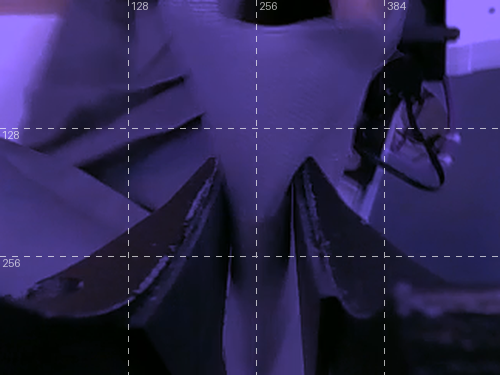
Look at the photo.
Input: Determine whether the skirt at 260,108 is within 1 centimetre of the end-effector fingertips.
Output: No
